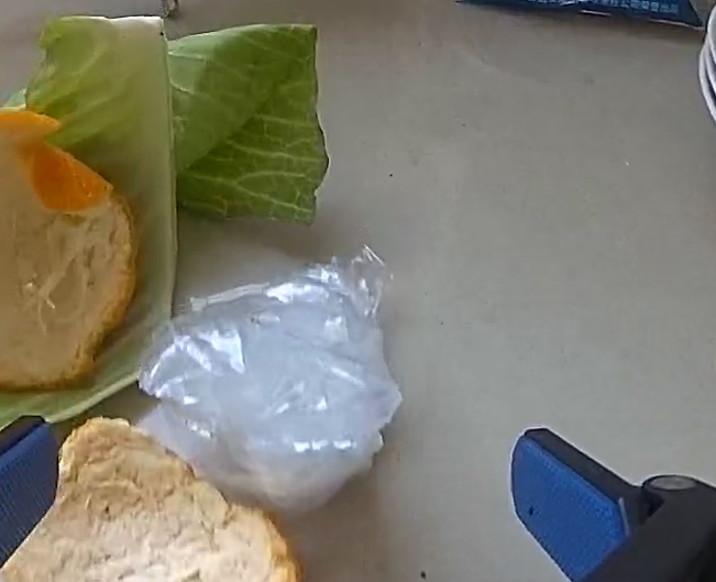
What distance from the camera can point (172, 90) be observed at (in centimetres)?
21.7

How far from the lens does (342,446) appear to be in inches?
6.22

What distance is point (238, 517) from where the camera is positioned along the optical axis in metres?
0.169

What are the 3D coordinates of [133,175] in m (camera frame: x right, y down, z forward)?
(-0.059, -0.030, 0.208)

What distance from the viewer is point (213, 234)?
241 millimetres

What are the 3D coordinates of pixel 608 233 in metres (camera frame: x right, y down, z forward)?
(0.081, -0.018, 0.256)

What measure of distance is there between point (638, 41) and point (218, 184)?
0.699ft

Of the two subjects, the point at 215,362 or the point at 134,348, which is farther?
the point at 134,348

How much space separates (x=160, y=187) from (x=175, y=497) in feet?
0.277

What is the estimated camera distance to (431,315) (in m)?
0.228

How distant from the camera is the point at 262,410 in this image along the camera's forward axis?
0.524ft

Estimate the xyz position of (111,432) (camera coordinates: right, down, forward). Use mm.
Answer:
(-53, 32, 173)

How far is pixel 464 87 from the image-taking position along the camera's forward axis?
0.305 m

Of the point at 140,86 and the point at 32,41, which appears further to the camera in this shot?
the point at 32,41

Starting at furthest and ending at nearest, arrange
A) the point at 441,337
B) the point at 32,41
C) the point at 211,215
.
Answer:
1. the point at 32,41
2. the point at 211,215
3. the point at 441,337

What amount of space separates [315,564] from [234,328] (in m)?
0.057

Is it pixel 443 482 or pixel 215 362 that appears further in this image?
pixel 443 482

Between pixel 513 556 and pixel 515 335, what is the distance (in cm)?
6.6

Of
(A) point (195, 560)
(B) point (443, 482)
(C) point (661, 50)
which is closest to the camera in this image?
(A) point (195, 560)

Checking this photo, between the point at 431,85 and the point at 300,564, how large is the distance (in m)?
0.193

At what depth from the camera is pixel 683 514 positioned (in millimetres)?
89

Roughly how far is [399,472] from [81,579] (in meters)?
0.078

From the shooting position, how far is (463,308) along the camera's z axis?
230mm
